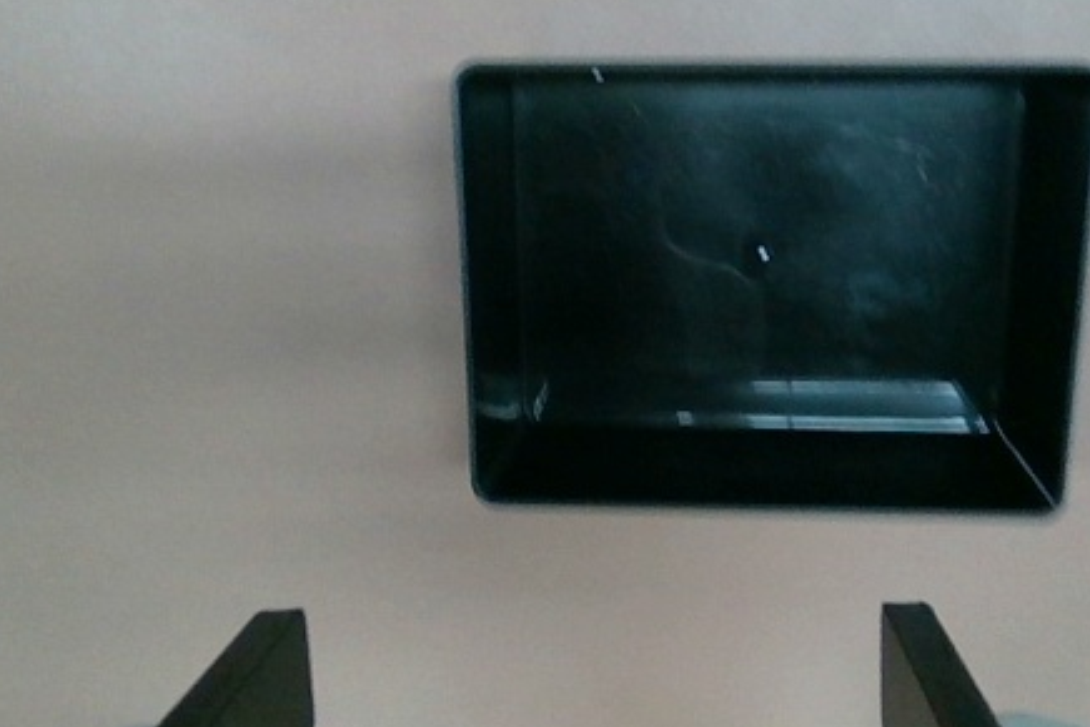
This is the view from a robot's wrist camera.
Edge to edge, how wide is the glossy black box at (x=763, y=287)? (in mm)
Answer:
334mm
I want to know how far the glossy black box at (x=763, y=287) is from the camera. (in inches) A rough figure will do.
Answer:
24in
